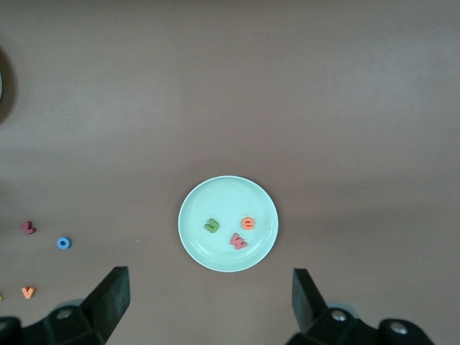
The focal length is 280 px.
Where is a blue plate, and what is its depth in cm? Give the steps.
Location: (224, 199)
Edges: (178, 224), (277, 224)
Size in pixels = 277 - 178 = 99 px
True size ~ 19.6 cm
Distance from the camera = focal length * true size / size in pixels = 280 * 19.6 / 99 = 55.4 cm
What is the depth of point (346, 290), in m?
0.592
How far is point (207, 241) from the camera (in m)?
0.573
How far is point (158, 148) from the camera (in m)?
0.551
